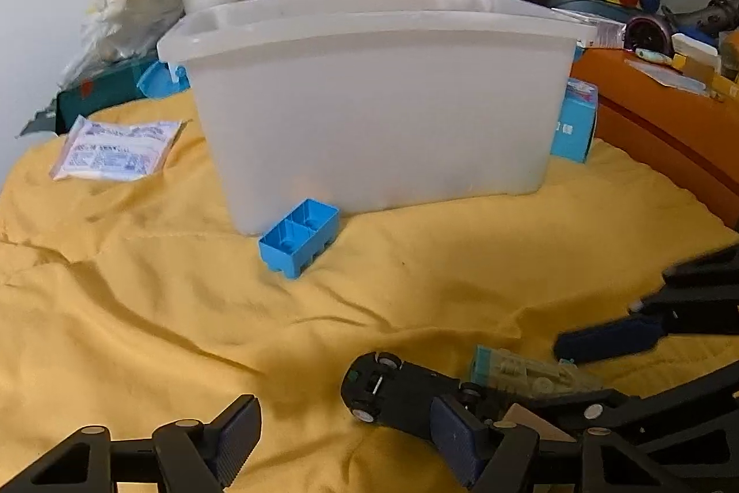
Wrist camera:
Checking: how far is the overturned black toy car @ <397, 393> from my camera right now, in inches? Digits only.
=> 6.7
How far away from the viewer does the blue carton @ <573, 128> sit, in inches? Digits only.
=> 12.8
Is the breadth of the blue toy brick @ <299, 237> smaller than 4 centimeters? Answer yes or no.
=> yes
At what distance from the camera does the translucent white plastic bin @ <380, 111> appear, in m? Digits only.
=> 0.228
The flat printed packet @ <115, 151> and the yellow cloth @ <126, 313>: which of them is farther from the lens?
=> flat printed packet
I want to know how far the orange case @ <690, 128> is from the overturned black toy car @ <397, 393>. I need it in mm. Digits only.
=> 362
